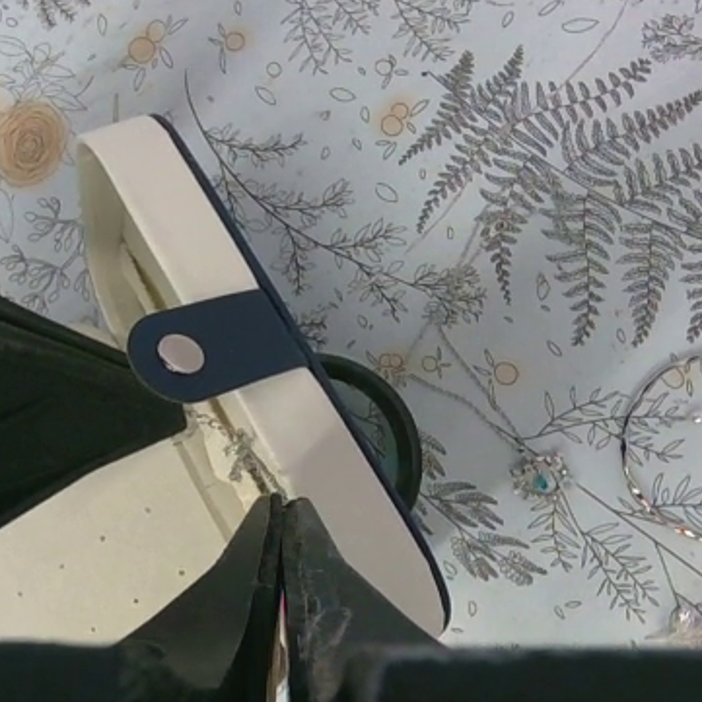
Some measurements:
You're trying to reach the floral cloth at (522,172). Move left or right?
Right.

Along the approach direction, how far must the gripper still advance to reach the floral cloth?
169 mm.

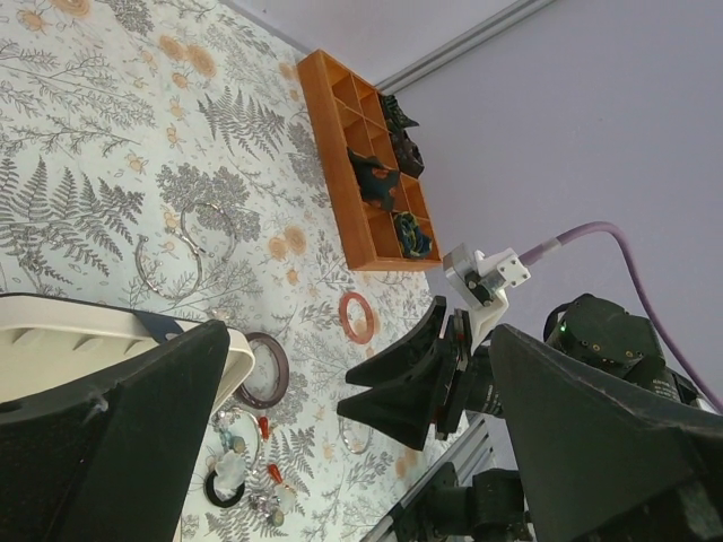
You're trying to reach the red bead at (275,473). Move left or right?
Left.

Along the approach direction, how far must the gripper still advance to reach the red bead at (275,473)?
44 mm.

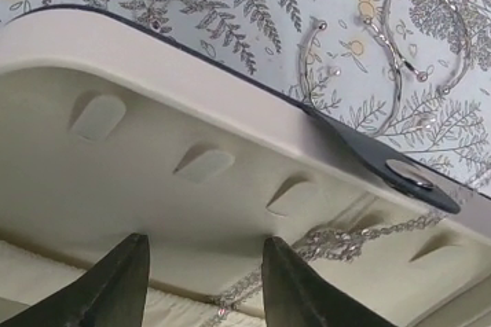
You're trying to reach the case. Move left or right?
Left.

